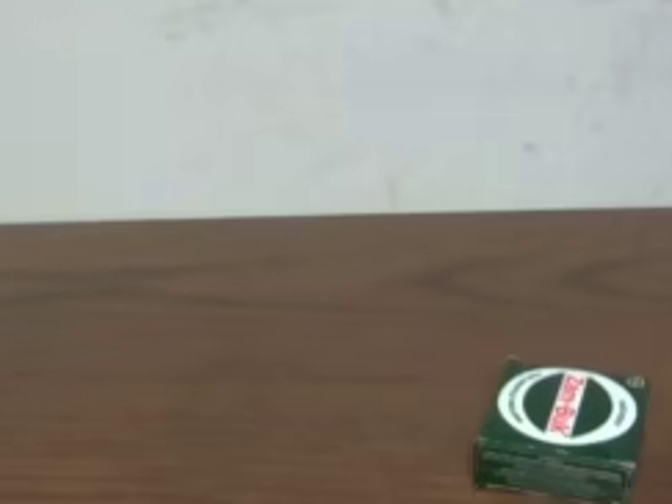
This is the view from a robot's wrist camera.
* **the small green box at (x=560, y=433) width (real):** 6.1 centimetres
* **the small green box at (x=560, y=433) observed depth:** 35.5 centimetres
